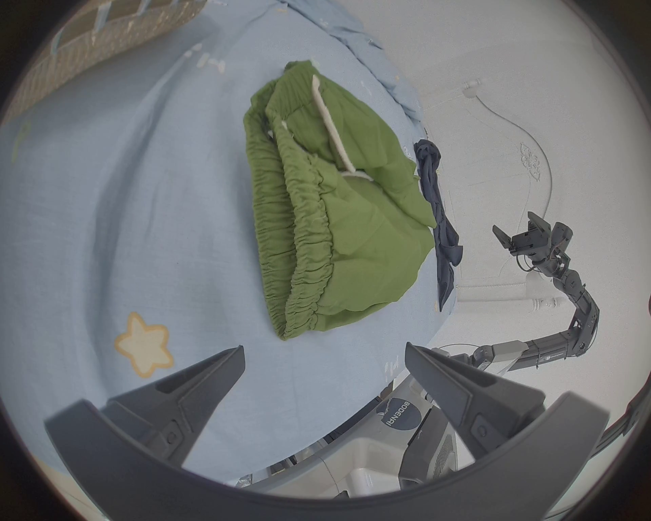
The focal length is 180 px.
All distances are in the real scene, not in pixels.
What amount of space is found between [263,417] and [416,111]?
1075mm

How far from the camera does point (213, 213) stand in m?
0.11

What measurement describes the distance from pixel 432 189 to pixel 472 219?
1.399ft

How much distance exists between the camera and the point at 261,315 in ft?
0.40

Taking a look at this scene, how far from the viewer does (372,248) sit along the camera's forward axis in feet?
0.44

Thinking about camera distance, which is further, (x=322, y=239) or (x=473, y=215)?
(x=473, y=215)

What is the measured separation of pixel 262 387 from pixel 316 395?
61 millimetres

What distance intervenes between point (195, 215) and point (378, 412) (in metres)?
0.34

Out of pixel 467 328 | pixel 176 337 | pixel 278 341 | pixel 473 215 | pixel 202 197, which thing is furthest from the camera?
pixel 473 215

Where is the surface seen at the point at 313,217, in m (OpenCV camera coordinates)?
(-0.007, -0.025, 0.100)

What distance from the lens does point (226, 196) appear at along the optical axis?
0.11 m

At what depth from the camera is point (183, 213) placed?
0.301ft

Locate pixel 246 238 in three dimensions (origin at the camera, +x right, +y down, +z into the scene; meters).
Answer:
(-0.058, -0.016, 0.121)

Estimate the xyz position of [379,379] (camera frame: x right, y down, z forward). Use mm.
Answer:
(78, 173, 221)

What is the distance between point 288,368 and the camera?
5.14 inches

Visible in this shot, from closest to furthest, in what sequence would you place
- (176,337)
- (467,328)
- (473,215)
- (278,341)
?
(176,337) < (278,341) < (467,328) < (473,215)

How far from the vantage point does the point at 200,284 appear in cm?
9.6

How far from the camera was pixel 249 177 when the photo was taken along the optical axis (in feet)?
0.41

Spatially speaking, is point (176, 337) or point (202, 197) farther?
point (202, 197)

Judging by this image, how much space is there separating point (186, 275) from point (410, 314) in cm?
35.6

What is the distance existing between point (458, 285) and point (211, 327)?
1.03 metres

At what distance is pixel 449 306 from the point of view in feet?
2.13

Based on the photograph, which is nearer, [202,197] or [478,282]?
[202,197]
